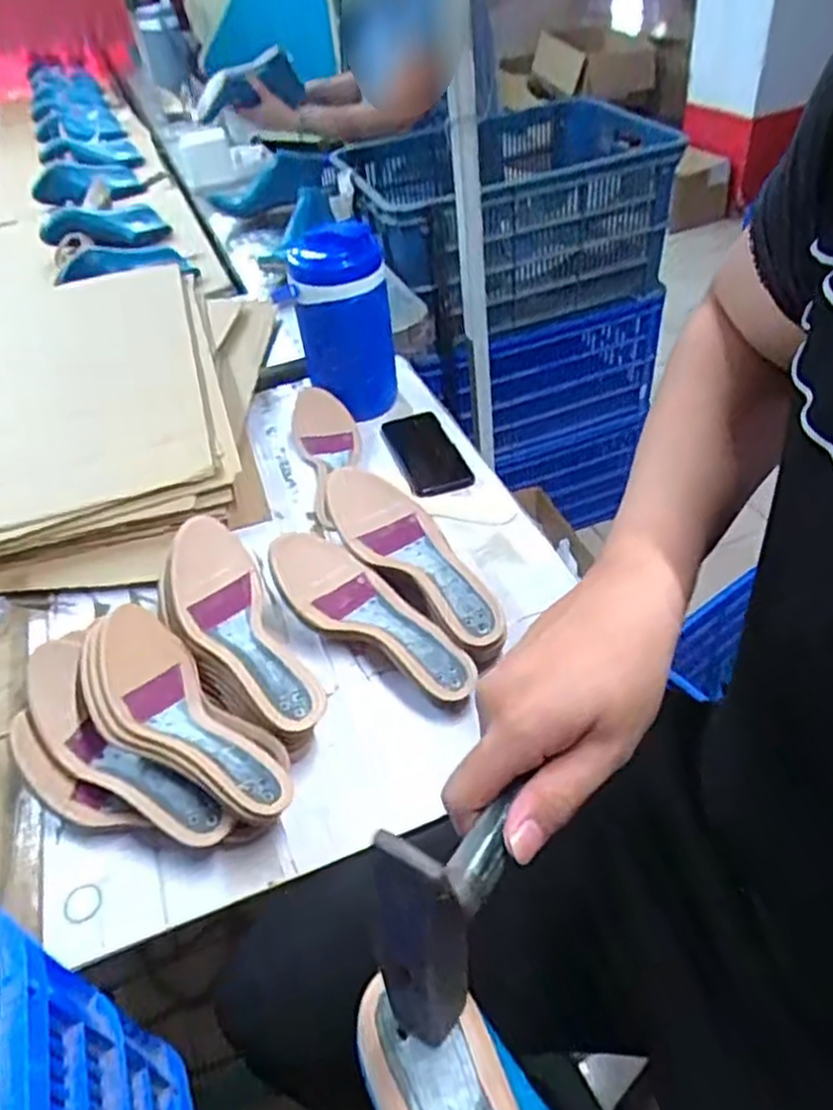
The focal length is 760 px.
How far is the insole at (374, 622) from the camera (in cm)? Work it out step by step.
Edge pixels: (271, 543), (466, 700)
Real size ~ 23.7 cm
Size in pixels = sqrt((466 - 271)**2 + (700 - 543)**2) = 250 px
Depth = focal length * real size / size in pixels = 760 * 23.7 / 250 = 72.0 cm
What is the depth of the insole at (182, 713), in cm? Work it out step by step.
Edge pixels: (106, 616), (273, 819)
Real size ~ 22.1 cm
Size in pixels = sqrt((273 - 106)**2 + (819 - 616)**2) = 263 px
Depth = focal length * real size / size in pixels = 760 * 22.1 / 263 = 63.9 cm
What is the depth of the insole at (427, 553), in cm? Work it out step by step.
Edge pixels: (327, 479), (506, 636)
Real size ~ 23.5 cm
Size in pixels = sqrt((506 - 327)**2 + (636 - 479)**2) = 238 px
Depth = focal length * real size / size in pixels = 760 * 23.5 / 238 = 75.0 cm
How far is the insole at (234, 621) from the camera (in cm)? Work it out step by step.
Edge pixels: (180, 528), (291, 743)
Real size ~ 22.2 cm
Size in pixels = sqrt((291 - 180)**2 + (743 - 528)**2) = 242 px
Depth = focal length * real size / size in pixels = 760 * 22.2 / 242 = 69.7 cm
